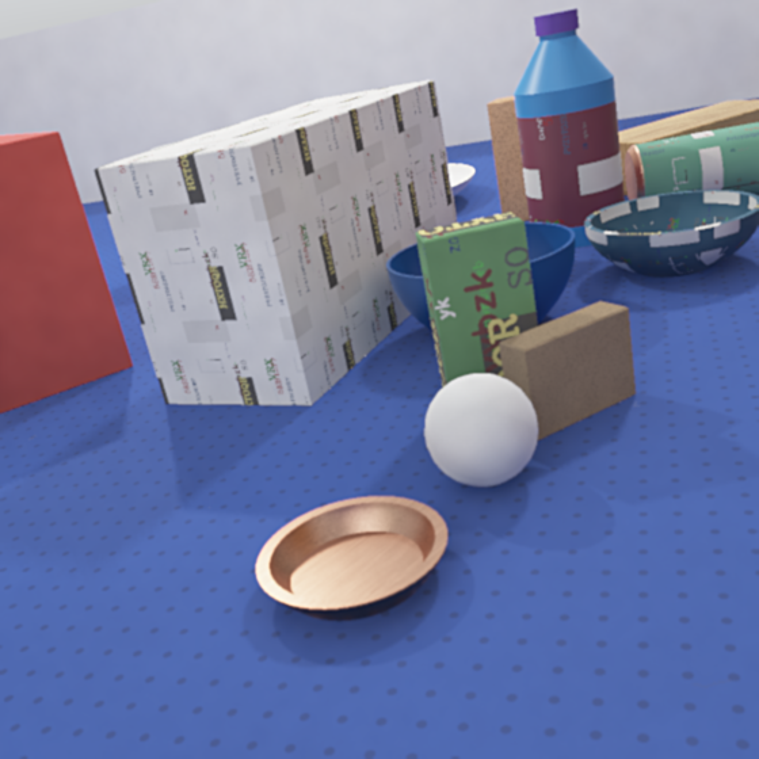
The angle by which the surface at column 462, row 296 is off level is 90 deg.
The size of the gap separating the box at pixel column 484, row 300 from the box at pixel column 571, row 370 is 9 millimetres.
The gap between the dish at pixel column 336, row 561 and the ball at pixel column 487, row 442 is 20 millimetres.
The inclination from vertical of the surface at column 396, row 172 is 0 deg.
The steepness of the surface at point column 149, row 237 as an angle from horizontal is 90 deg.
